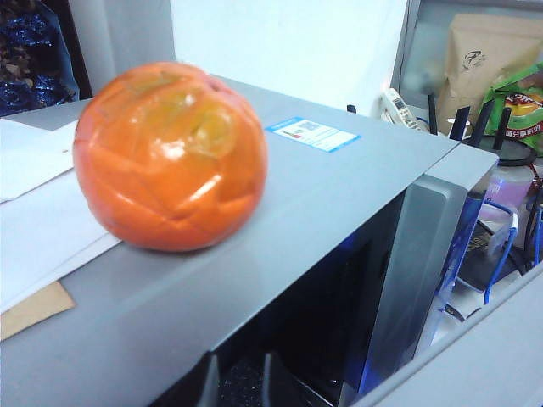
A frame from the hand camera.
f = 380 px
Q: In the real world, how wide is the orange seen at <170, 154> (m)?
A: 0.075
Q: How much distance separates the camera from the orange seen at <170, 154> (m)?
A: 0.133
